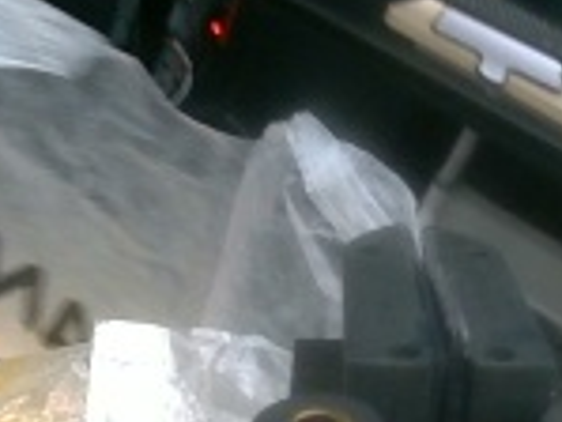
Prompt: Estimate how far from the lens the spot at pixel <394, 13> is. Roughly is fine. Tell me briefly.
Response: Approximately 1.2 metres.

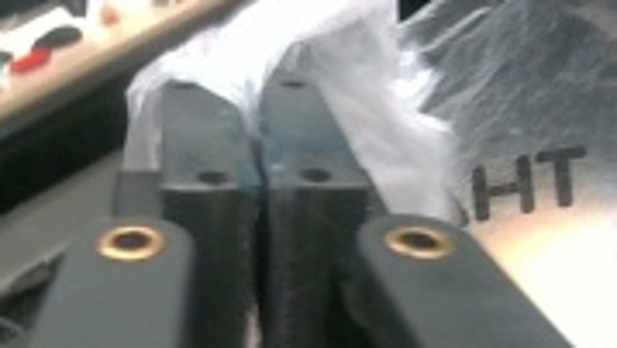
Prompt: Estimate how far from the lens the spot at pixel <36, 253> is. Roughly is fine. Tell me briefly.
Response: Approximately 1.7 metres.

